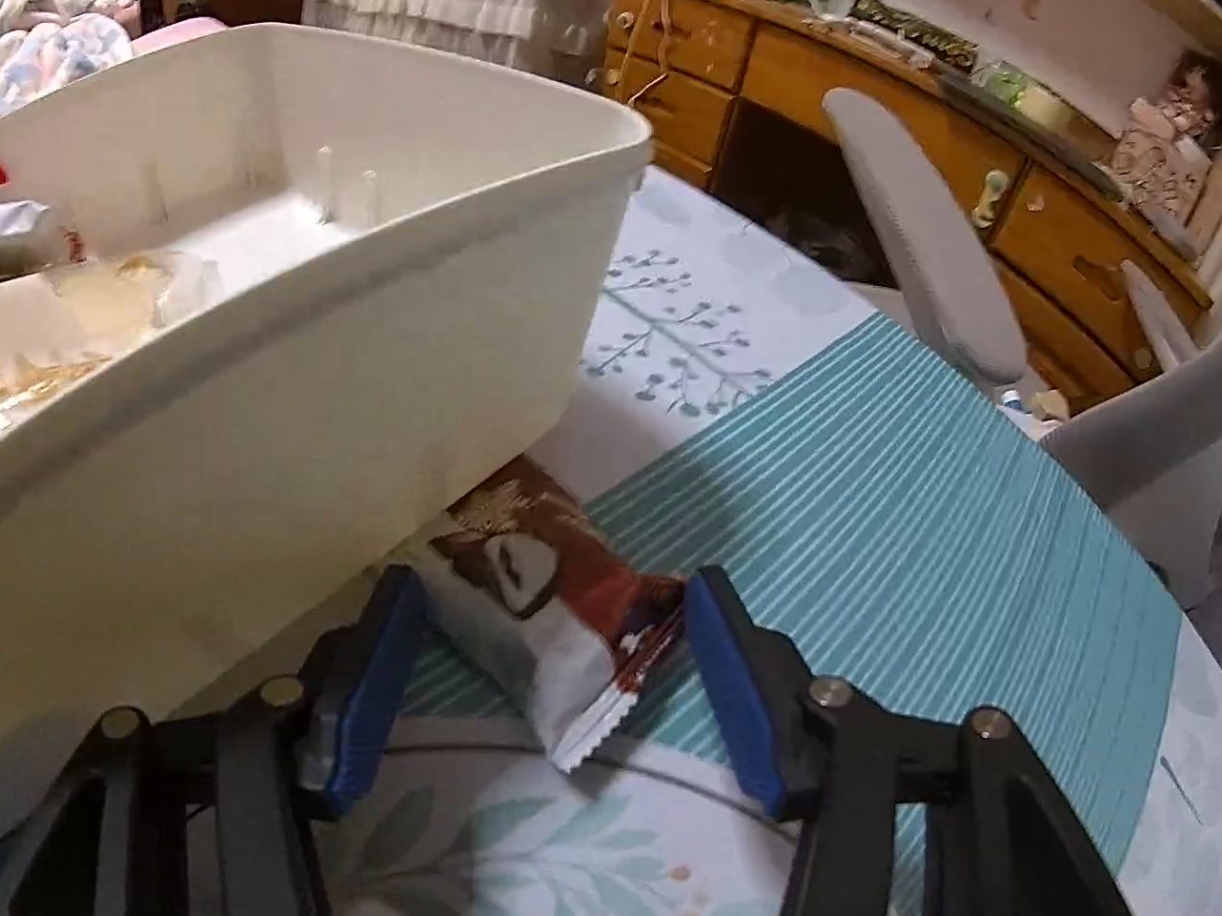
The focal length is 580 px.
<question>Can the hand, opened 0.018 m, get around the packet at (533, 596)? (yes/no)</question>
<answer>No.</answer>
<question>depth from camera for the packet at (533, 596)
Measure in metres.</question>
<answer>0.115 m.</answer>
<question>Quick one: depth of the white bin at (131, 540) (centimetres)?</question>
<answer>6.5 cm.</answer>
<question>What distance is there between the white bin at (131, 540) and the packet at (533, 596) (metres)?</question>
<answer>0.077 m.</answer>
